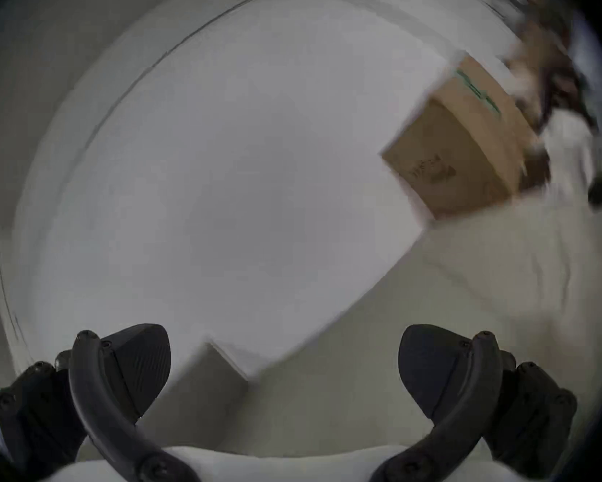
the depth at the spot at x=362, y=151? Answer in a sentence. The camera is separated from the spot at x=362, y=151 by 113 cm.
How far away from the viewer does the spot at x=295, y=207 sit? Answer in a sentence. The spot at x=295, y=207 lies at roughly 114 cm from the camera.
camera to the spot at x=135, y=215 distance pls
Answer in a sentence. The z-distance from the camera to the spot at x=135, y=215 is 115 cm.
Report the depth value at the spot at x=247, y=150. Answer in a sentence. The depth of the spot at x=247, y=150 is 114 cm.
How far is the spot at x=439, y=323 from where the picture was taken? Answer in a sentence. The spot at x=439, y=323 sits 48 cm from the camera.
